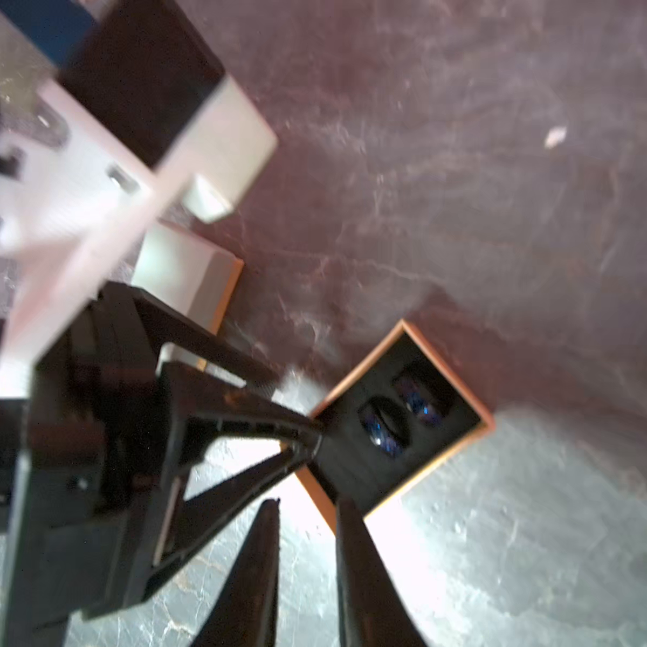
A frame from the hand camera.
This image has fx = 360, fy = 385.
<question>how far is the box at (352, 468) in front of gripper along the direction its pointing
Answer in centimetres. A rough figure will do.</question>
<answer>About 5 centimetres</answer>
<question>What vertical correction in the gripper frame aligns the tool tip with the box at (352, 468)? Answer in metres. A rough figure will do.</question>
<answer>0.04 metres down</answer>
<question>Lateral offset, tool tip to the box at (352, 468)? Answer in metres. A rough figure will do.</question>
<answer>0.02 metres right</answer>
